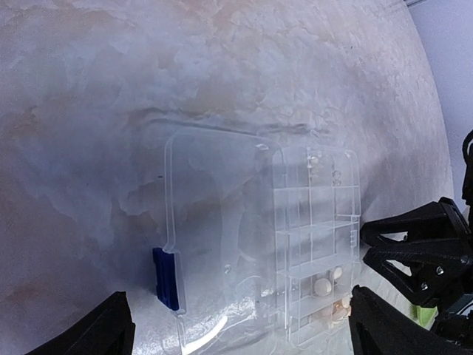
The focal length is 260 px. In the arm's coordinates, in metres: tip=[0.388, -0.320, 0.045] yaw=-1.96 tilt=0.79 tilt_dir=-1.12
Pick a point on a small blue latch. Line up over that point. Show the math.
Small blue latch: at (166, 288)
Spot straight below the gripper: (200, 285)
Offset right in the image: about -0.022 m
Offset up in the image: about 0.005 m
Image right, in the arm's axes = (cos(yaw), sin(yaw)) = (cos(-1.96), sin(-1.96)) = (-0.379, -0.925)
Image up, in the arm's axes = (-sin(yaw), cos(yaw)) = (0.925, -0.379)
Move = offset right * image right + offset up * image up = -0.022 * (-0.379, -0.925) + 0.005 * (0.925, -0.379) = (0.013, 0.018) m
Target = tip + move = (0.388, -0.320) + (0.013, 0.018) = (0.401, -0.302) m
Length of the move = sqrt(0.013^2 + 0.018^2) = 0.022 m
Lined up already (within 0.02 m)? 0.022 >= 0.02, so no
